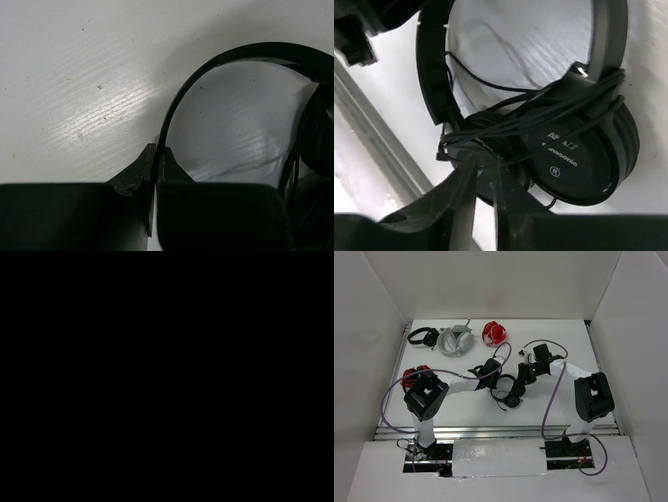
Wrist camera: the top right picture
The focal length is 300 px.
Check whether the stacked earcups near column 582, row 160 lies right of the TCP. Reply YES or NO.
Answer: YES
